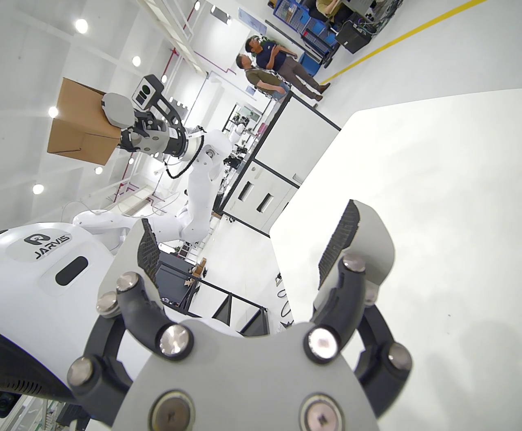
Check the length of the carton. [cm] 11.2 centimeters
